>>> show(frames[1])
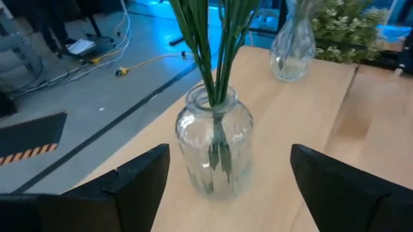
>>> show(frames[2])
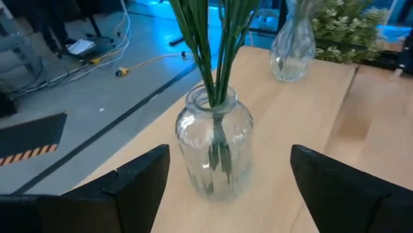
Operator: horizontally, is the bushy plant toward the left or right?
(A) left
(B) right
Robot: B
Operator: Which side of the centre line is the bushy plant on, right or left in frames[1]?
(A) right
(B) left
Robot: A
